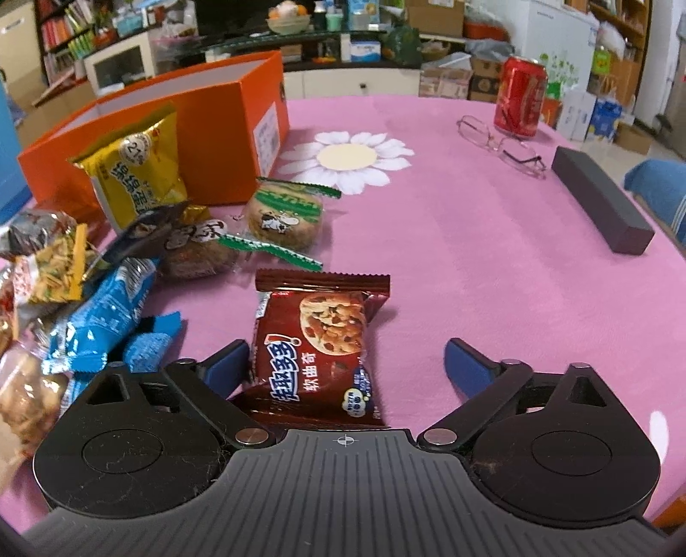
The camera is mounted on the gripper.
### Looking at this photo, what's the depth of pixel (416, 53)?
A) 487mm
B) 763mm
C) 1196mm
C)

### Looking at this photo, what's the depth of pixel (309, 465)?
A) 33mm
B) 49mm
B)

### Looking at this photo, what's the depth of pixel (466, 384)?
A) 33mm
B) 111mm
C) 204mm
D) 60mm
B)

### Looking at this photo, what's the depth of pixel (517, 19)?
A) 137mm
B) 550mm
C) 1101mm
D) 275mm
C)

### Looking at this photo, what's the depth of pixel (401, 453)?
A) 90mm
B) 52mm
B)

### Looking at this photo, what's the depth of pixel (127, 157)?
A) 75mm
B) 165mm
B)

